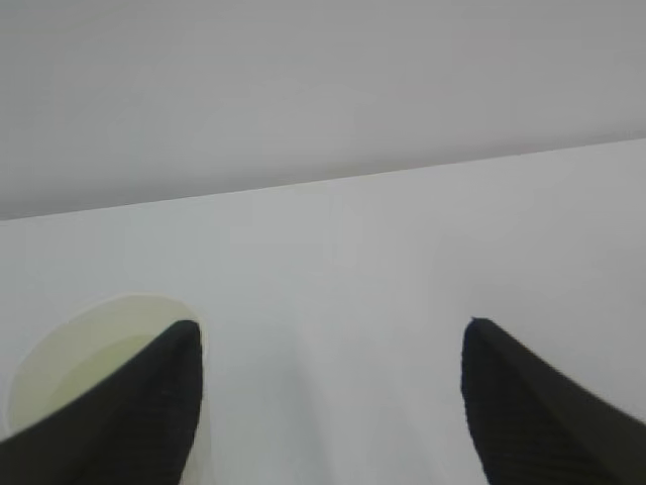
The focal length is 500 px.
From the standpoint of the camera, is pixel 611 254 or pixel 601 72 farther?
pixel 601 72

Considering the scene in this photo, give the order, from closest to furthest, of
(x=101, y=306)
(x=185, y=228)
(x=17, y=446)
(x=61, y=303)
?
(x=17, y=446) → (x=101, y=306) → (x=61, y=303) → (x=185, y=228)

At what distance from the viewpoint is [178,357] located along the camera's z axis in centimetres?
10.3

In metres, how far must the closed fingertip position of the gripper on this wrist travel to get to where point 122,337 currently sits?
0.12

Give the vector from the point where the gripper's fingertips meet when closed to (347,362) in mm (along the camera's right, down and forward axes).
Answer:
(12, 45, 160)

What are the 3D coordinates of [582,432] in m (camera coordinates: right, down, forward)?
(0.037, 0.030, 0.072)

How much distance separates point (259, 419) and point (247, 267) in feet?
0.40

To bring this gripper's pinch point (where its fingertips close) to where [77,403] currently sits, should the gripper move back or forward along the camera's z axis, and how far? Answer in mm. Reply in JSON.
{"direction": "back", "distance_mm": 38}

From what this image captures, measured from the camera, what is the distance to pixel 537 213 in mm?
410

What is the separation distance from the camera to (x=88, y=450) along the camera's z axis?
6.9cm

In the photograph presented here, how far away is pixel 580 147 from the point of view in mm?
517

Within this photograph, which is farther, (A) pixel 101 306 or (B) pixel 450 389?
(B) pixel 450 389

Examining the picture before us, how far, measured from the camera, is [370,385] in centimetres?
26.8

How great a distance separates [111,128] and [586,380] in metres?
0.37

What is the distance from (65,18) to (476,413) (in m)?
0.36

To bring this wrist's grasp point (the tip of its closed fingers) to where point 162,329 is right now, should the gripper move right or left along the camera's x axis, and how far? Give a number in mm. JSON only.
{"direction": "left", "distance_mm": 70}

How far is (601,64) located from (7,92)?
51.3 centimetres

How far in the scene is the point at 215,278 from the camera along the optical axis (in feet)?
1.11

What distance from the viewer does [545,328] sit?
30.4 centimetres

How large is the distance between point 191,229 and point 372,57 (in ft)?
0.67

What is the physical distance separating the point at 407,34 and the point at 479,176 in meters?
0.14

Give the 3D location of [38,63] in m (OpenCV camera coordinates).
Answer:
(-0.200, -0.115, 0.353)

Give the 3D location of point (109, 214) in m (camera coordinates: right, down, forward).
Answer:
(-0.171, -0.009, 0.399)

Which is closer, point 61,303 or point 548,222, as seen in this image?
point 61,303

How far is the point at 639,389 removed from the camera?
0.878 feet

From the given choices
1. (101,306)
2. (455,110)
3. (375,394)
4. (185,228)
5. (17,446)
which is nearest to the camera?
(17,446)

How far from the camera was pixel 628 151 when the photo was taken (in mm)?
512
